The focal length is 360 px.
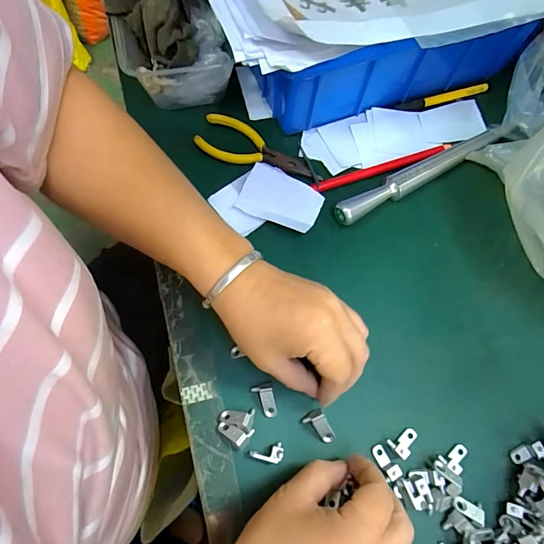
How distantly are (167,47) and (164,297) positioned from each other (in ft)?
0.74

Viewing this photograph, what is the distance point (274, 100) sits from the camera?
0.38 metres

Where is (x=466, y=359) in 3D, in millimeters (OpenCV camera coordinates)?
(164, 74, 305)

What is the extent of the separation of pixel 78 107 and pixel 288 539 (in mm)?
287

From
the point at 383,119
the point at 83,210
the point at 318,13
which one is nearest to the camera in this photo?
the point at 83,210

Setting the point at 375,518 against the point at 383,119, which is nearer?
the point at 375,518

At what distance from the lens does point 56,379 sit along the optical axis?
176mm

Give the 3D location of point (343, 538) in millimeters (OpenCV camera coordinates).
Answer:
(37, 138, 188)

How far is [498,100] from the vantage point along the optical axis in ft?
1.34

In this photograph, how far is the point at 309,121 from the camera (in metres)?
0.37

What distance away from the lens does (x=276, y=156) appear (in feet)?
1.16

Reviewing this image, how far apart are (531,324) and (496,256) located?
0.218 ft

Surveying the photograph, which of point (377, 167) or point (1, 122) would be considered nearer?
point (1, 122)

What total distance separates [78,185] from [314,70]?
7.81 inches

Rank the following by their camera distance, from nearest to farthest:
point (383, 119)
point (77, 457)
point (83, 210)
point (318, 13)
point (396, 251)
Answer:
point (77, 457) < point (83, 210) < point (318, 13) < point (396, 251) < point (383, 119)

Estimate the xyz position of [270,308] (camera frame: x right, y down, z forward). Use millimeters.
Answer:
(-1, 23, 230)

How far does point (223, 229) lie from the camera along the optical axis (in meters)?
0.26

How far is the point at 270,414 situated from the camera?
0.28 m

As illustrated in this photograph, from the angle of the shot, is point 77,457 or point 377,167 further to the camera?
point 377,167

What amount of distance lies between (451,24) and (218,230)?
25.9 cm

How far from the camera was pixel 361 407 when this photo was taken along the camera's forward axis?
286mm

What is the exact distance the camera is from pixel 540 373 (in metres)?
0.30

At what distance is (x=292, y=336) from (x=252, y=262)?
5.8cm
